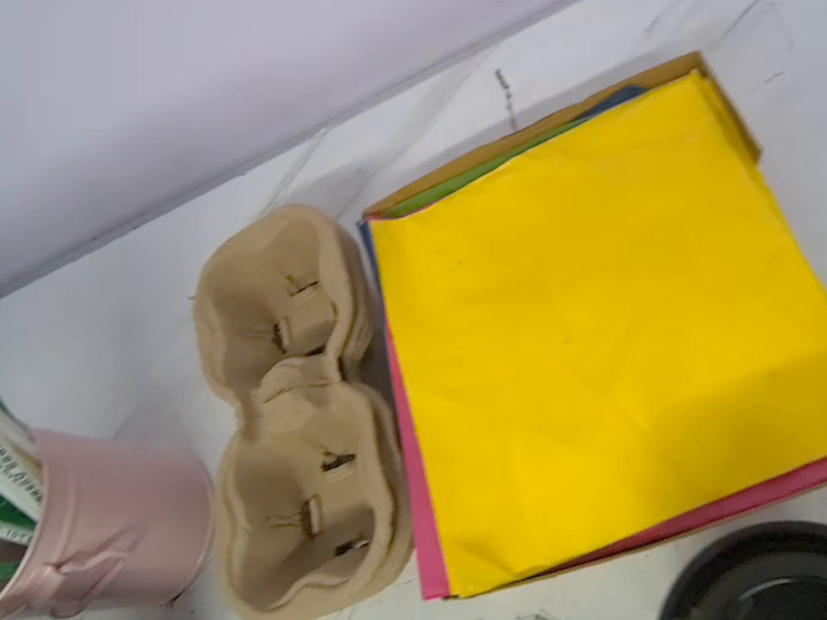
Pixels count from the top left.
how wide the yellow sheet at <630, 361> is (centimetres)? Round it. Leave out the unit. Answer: 20
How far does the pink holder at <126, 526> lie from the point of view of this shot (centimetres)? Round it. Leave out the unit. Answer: 31
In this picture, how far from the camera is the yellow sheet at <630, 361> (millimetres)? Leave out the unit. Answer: 273
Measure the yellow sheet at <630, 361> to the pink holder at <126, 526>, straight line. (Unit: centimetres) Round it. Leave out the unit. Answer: 28
